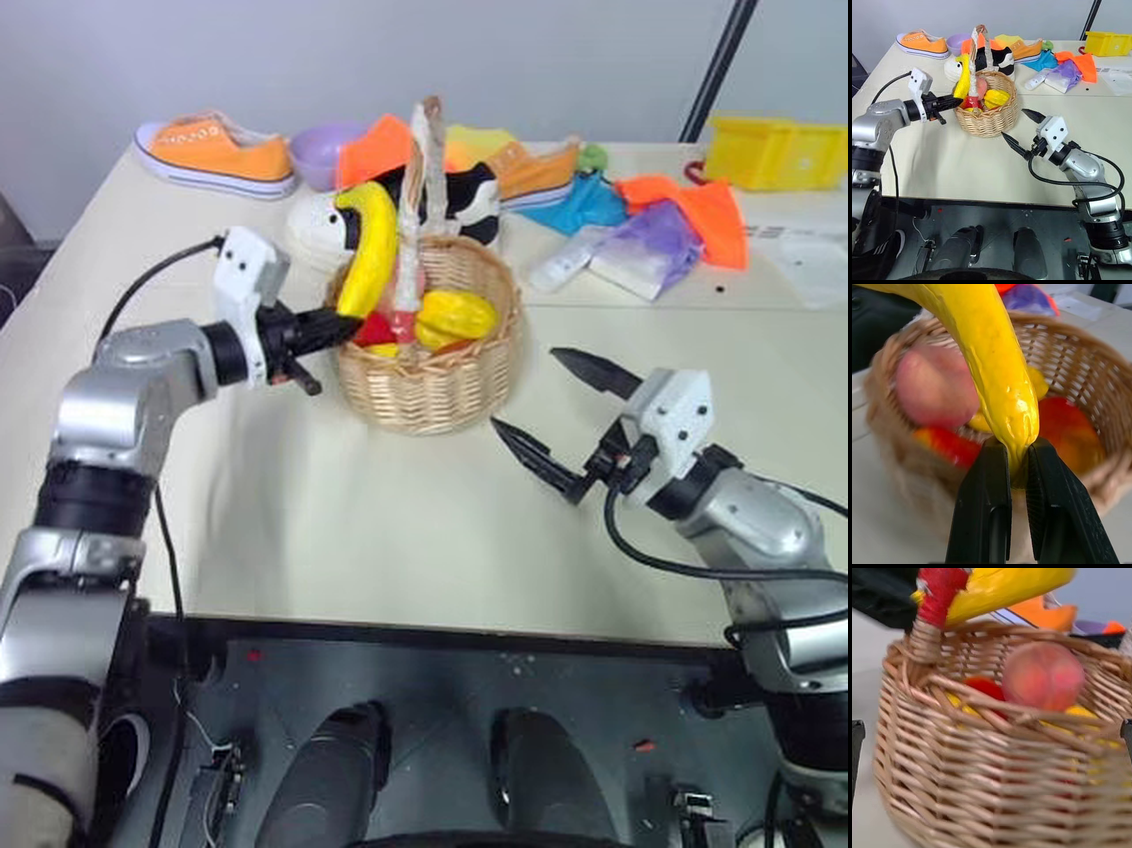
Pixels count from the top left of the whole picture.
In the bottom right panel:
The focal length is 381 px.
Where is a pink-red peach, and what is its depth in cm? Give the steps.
Location: (1042, 677)
Edge pixels: (1003, 667), (1083, 684)
Apparent span = √((1083 − 1003)² + (684 − 667)²) = 82 px
Real span ≈ 6.0 cm
Depth = focal length × real span ÷ apparent span = 381 × 6.0 ÷ 82 = 27.9 cm
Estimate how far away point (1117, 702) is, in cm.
29.3
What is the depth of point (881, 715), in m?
0.22
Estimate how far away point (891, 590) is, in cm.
21.7
